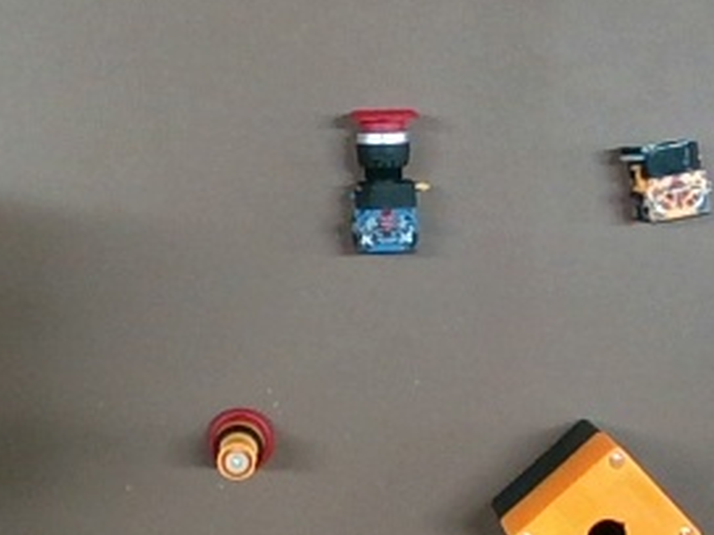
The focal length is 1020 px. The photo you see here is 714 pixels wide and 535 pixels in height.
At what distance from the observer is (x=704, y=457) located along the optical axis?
60.9 centimetres

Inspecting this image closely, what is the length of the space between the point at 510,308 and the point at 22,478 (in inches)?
11.97

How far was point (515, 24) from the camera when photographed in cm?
57.8

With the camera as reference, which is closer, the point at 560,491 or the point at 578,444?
the point at 560,491

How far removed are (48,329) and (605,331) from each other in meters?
0.323

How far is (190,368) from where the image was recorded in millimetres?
586

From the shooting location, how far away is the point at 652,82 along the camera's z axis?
0.586m

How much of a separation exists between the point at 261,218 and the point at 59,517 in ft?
0.707

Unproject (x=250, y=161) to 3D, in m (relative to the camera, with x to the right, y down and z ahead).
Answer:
(-0.061, -0.059, 0.577)

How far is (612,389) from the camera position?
0.602 metres

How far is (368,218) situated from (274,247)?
0.062 m

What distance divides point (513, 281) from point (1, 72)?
31.2 centimetres

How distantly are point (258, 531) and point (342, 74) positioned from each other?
0.887 feet

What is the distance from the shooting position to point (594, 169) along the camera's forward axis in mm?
588

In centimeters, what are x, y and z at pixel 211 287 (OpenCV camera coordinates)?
(-8.4, 1.2, 58.2)

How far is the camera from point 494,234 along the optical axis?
589 millimetres

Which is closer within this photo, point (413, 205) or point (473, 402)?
point (413, 205)

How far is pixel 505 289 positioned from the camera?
0.592 m

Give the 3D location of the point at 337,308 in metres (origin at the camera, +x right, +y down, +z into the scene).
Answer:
(-0.012, 0.024, 0.588)

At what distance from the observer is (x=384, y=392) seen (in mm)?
594
